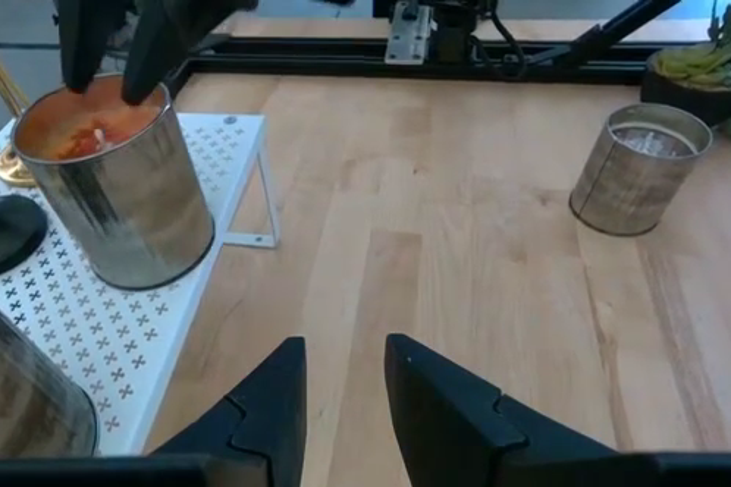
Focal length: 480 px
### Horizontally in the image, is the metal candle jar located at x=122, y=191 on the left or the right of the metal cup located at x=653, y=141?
left

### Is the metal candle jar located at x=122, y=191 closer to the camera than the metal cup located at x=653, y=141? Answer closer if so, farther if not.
closer

